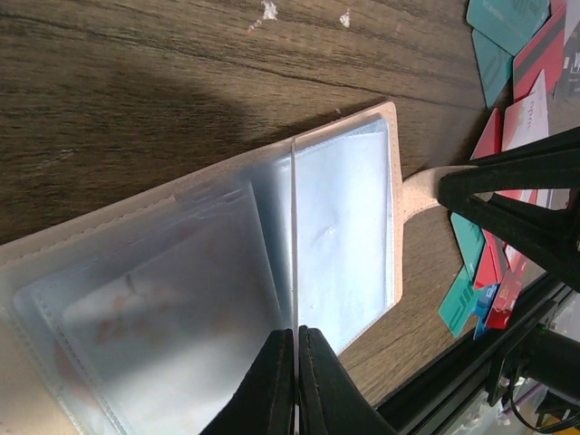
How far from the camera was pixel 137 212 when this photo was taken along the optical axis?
8.5cm

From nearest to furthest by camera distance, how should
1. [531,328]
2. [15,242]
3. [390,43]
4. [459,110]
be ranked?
[15,242] < [390,43] < [459,110] < [531,328]

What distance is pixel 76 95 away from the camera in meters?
0.078

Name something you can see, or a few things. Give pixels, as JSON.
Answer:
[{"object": "clear sleeve", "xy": [344, 236]}]

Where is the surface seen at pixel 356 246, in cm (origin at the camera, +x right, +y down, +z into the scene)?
(2.5, 1.0, 14.3)

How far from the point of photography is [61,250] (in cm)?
7.9

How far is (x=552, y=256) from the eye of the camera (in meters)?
0.158

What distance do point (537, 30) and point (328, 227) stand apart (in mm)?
219

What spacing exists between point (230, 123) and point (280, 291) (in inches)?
2.16

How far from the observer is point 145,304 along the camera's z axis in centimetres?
8.9

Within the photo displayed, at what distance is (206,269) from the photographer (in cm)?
9.6

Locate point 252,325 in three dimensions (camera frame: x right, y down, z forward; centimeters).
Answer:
(-1.3, 3.3, 11.3)

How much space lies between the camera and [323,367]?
0.069 m

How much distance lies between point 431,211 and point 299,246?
113 mm

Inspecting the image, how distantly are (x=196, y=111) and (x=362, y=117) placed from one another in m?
0.068

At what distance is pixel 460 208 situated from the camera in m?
0.178

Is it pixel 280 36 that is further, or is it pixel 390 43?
pixel 390 43

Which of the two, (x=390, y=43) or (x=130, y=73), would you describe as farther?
(x=390, y=43)
